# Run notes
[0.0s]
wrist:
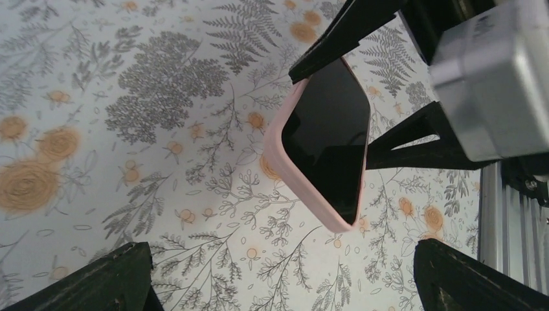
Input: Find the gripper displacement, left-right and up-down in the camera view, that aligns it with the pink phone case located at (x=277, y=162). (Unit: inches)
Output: left 0.1 in / up 0.4 in
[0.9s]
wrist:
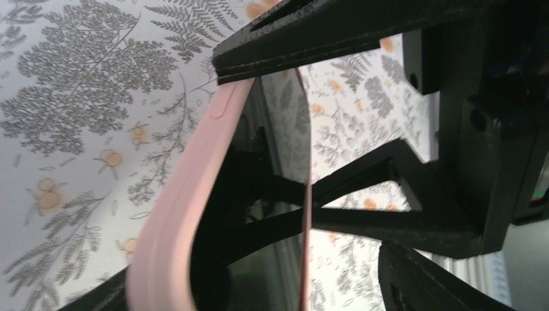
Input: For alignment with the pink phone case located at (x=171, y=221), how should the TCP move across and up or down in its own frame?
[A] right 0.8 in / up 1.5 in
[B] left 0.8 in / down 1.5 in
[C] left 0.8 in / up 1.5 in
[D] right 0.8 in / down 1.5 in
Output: C
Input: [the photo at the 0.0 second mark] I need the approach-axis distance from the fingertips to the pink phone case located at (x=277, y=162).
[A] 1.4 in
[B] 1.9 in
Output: B
